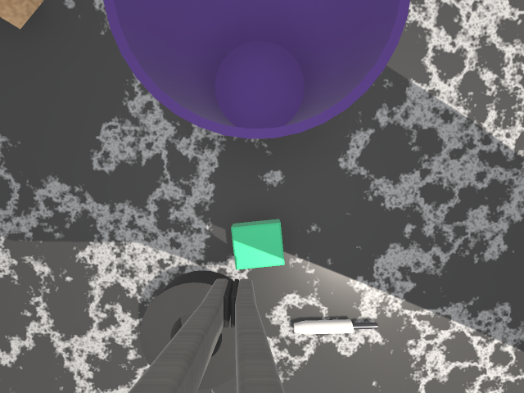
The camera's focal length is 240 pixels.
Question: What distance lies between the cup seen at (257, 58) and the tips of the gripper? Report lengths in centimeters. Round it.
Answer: Estimated at 14 cm.

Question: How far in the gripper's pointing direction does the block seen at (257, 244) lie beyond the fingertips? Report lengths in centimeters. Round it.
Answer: Roughly 2 cm.

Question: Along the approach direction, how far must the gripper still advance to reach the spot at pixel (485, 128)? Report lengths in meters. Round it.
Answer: Around 0.03 m to go.

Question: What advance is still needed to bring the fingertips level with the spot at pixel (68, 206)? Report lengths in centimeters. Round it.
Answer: Approximately 4 cm.

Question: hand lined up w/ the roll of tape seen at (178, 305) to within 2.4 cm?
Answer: No

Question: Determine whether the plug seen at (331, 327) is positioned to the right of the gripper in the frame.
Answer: Yes

